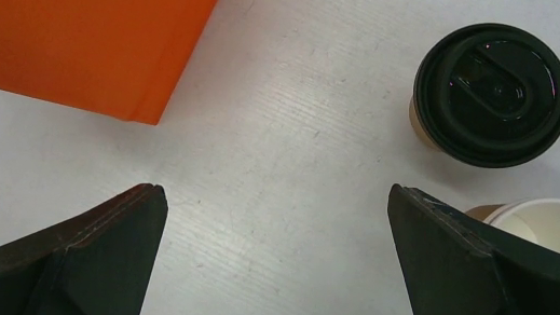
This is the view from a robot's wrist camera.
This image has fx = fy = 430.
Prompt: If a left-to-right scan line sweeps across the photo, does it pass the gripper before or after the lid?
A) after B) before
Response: B

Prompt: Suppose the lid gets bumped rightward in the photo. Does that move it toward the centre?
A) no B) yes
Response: A

